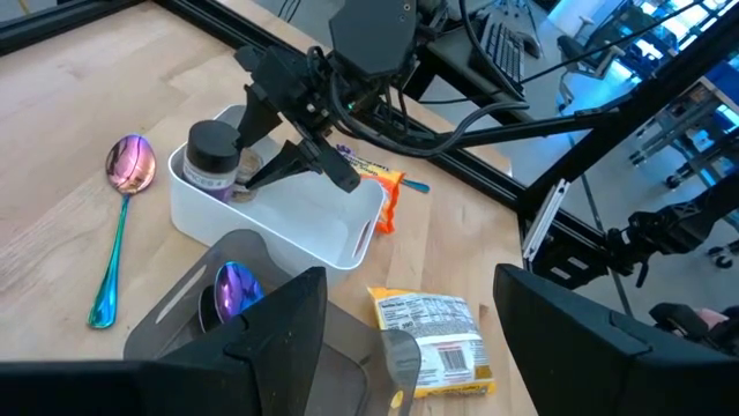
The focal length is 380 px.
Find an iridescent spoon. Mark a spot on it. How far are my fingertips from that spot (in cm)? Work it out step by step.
Where the fingertips would meet: pixel (407, 277), depth: about 11.0 cm
Iridescent spoon: pixel (239, 292), depth: about 32.0 cm
Ahead = object depth - fingertip depth = 32.0 - 11.0 = 21.0 cm
Right of the fingertips: about -12.4 cm
Down from the fingertips: about 5.0 cm
Total distance = sqrt(ahead^2 + right^2 + down^2) = sqrt(21.0^2 + (-12.4)^2 + 5.0^2) = 24.9 cm
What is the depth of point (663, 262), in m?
3.105
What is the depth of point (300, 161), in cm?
36.9
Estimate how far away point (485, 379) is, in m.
0.402
